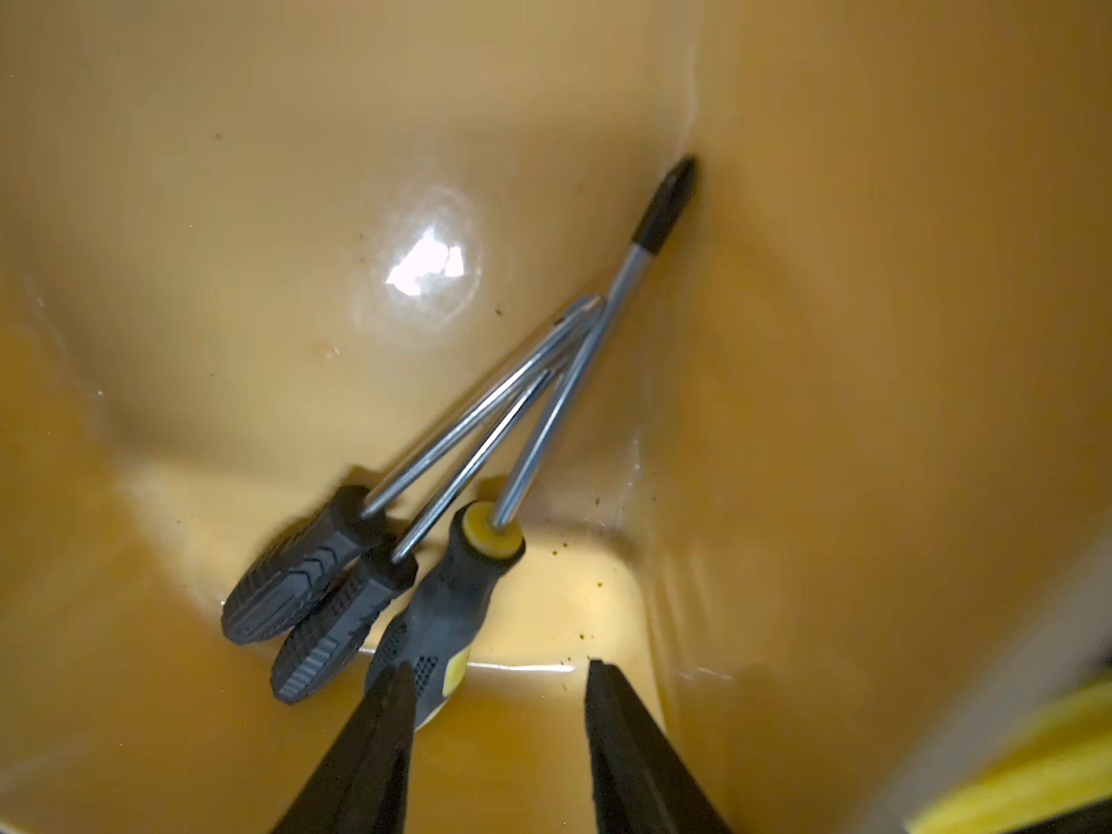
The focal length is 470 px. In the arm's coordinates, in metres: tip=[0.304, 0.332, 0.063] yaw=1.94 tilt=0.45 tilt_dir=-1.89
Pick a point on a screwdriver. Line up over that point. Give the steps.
Screwdriver: pixel (292, 575)
Where the gripper would land: (557, 587)
Gap right in the image ≈ -0.067 m
Gap up in the image ≈ 0.005 m
Image right, in the arm's axes = (cos(yaw), sin(yaw)) = (cos(1.94), sin(1.94)) = (-0.361, 0.933)
Image up, in the arm's axes = (-sin(yaw), cos(yaw)) = (-0.933, -0.361)
Move = gap right × image right + gap up × image up = -0.067 × (-0.361, 0.933) + 0.005 × (-0.933, -0.361) = (0.020, -0.064) m
Target = tip + move = (0.304, 0.332) + (0.020, -0.064) = (0.324, 0.268) m
Distance to move = √(0.020² + (-0.064)²) = 0.067 m
Already lined up (within 0.02 m)? 0.067 ≥ 0.02, so no
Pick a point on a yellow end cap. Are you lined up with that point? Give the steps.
Yellow end cap: pixel (496, 545)
Where the gripper would land: (557, 587)
Gap right in the image ≈ -0.011 m
Gap up in the image ≈ 0.018 m
Image right, in the arm's axes = (cos(yaw), sin(yaw)) = (cos(1.94), sin(1.94)) = (-0.361, 0.933)
Image up, in the arm's axes = (-sin(yaw), cos(yaw)) = (-0.933, -0.361)
Move = gap right × image right + gap up × image up = -0.011 × (-0.361, 0.933) + 0.018 × (-0.933, -0.361) = (-0.013, -0.017) m
Target = tip + move = (0.304, 0.332) + (-0.013, -0.017) = (0.291, 0.315) m
Distance to move = √((-0.013)² + (-0.017)²) = 0.021 m
Lined up (within 0.02 m)? 0.021 ≥ 0.02, so no
